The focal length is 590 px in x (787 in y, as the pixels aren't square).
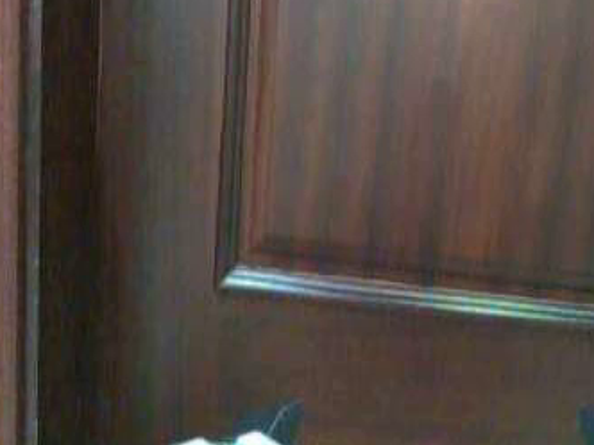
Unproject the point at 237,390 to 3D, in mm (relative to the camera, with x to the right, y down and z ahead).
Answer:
(-52, 117, 565)

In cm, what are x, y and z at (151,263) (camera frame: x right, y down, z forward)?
(-12.8, 2.8, 56.7)

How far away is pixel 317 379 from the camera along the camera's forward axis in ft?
1.800

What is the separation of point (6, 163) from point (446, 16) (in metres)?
0.358

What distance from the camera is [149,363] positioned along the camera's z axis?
0.572 meters

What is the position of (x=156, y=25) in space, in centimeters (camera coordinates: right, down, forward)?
(-11.7, -12.8, 54.0)

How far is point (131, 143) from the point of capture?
0.549 m

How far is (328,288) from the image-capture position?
53.8 centimetres

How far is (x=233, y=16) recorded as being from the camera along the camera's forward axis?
527 millimetres

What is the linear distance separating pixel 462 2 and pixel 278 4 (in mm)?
161

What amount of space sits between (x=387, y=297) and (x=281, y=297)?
3.78 inches

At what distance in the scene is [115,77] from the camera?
541mm

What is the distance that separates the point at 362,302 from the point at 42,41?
296 millimetres

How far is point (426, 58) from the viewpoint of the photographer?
50.6cm

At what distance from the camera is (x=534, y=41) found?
490 mm

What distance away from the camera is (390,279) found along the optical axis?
0.531m

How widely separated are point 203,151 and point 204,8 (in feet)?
0.305

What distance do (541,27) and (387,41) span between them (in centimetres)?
13.7
